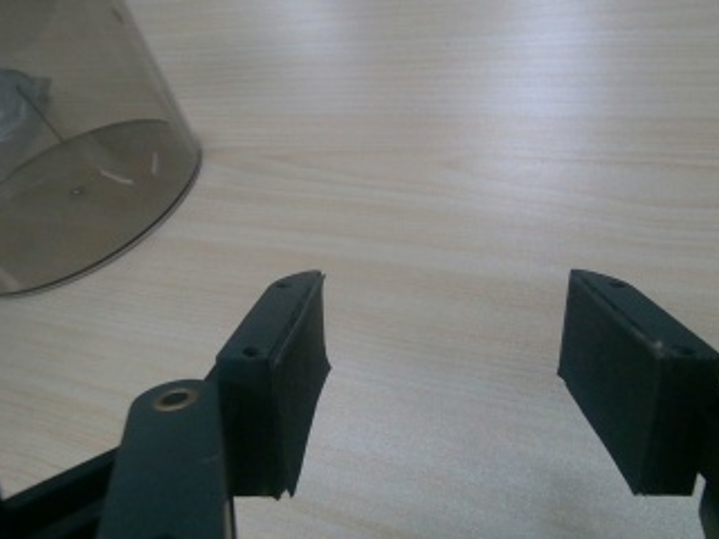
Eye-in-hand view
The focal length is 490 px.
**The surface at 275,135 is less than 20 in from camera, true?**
yep

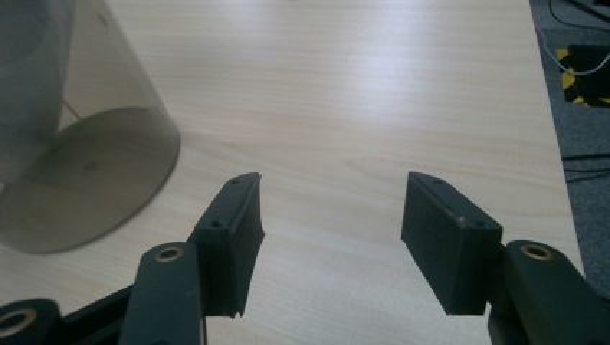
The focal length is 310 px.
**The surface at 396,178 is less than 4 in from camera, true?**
nope

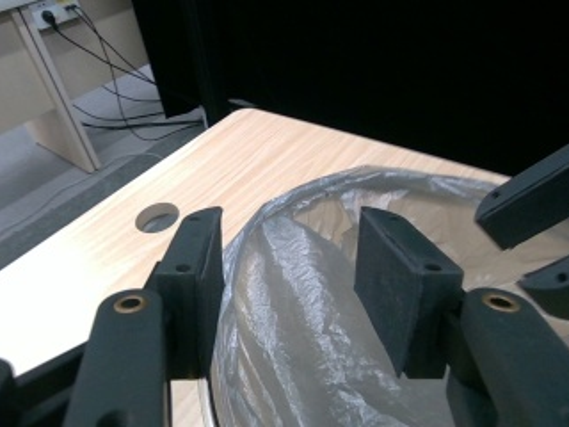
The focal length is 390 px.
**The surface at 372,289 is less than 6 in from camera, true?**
yep

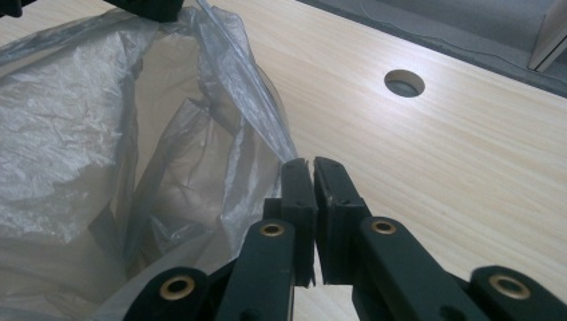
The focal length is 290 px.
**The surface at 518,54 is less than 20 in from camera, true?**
nope

